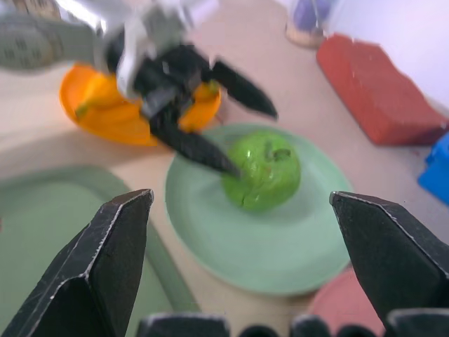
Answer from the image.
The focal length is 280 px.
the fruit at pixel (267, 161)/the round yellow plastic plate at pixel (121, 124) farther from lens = round yellow plastic plate
